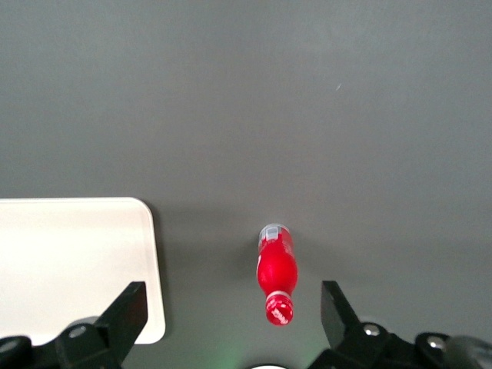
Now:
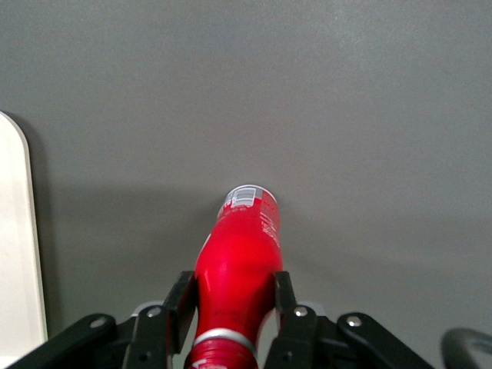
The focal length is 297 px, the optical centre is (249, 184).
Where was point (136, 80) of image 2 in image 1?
[204, 182]
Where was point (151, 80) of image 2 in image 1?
[212, 181]
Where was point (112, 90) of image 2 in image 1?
[192, 188]
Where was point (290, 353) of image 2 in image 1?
on the gripper
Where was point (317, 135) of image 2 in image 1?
[303, 198]
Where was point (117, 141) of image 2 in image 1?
[196, 213]
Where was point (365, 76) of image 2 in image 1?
[325, 165]
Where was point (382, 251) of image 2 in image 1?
[352, 259]
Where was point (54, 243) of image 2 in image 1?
[166, 270]
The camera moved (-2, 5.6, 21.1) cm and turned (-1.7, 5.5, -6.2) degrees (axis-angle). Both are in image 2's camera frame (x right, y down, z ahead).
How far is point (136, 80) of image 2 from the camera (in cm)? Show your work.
In image 1: (204, 182)
Lens distortion: small
Corrected for the turn = (204, 182) rotated by (1.7, -5.5, 6.2) degrees = (175, 167)
Shift in y = 167 - 80 = 87 px
Pixels from centre = 167 - 184 = -17 px
Depth = (focal length * move down - pixels from centre * move ahead) / shift = (297 * 5.6 - (-17) * 21.1) / 87 = (1663.2 - (-358.7)) / 87 = 2021.9 / 87 = 23.2 cm
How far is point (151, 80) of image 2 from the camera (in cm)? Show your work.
In image 1: (212, 181)
Lens distortion: small
Corrected for the turn = (212, 181) rotated by (1.7, -5.5, 6.2) degrees = (184, 166)
Shift in y = 166 - 80 = 86 px
Pixels from centre = 166 - 184 = -18 px
Depth = (focal length * move down - pixels from centre * move ahead) / shift = (297 * 5.6 - (-18) * 21.1) / 86 = (1663.2 - (-379.8)) / 86 = 2043 / 86 = 23.8 cm
